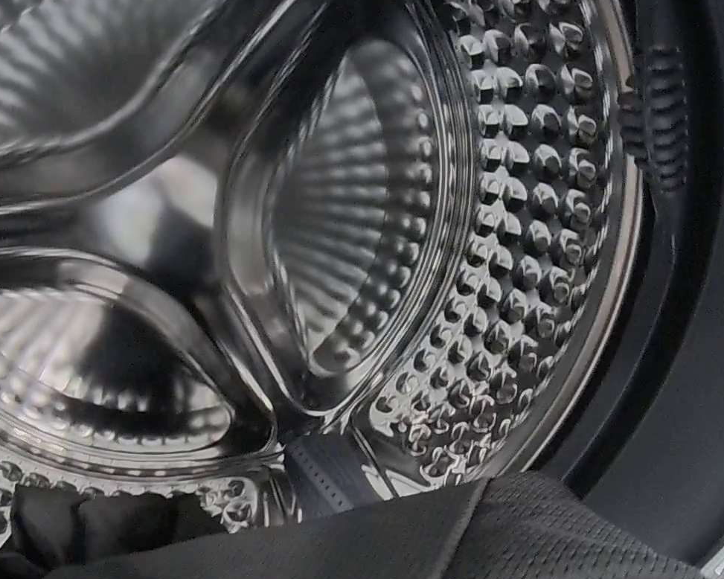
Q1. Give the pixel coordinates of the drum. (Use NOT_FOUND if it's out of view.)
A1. (x=172, y=199)

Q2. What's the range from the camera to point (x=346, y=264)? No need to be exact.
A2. Looks like 331 mm.

